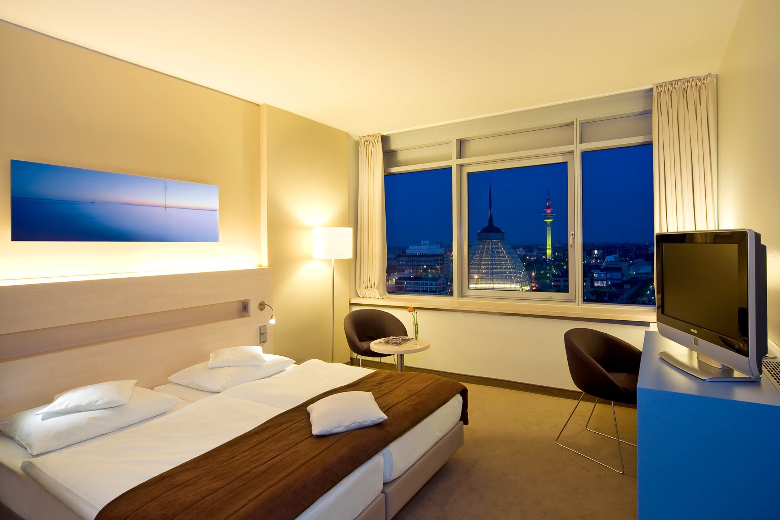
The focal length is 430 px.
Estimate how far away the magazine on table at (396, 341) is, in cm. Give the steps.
Endpoints: (376, 340), (411, 340)
Actual size ≈ 33.4 cm
Apparent size = 411 − 376 = 35 px
Depth = focal length × actual size ÷ apparent size = 430 × 33.4 ÷ 35 = 410.3 cm
